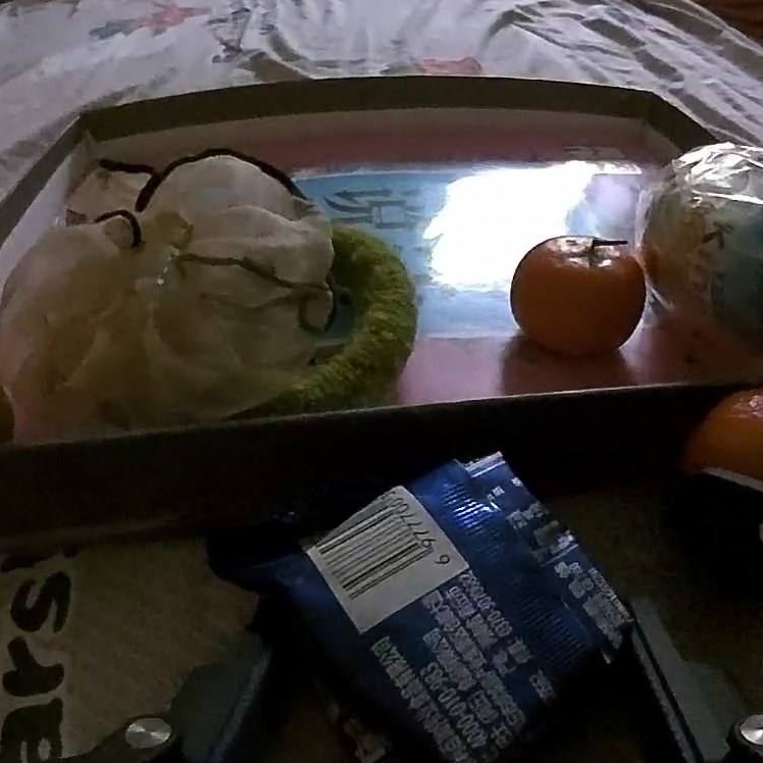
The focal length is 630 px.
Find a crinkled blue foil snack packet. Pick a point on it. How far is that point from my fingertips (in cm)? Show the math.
Where the fingertips would meet: at (461, 608), depth ≈ 13.1 cm
Crinkled blue foil snack packet: at (452, 608), depth ≈ 10.0 cm
Ahead = object depth - fingertip depth = 10.0 - 13.1 = -3.1 cm
Right of the fingertips ≈ -0.1 cm
Down from the fingertips ≈ -0.8 cm
Distance = √(ahead² + right² + down²) = √((-3.1)² + (-0.1)² + (-0.8)²) = 3.2 cm
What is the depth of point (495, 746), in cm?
8.9
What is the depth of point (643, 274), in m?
0.166
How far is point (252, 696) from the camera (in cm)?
8.6
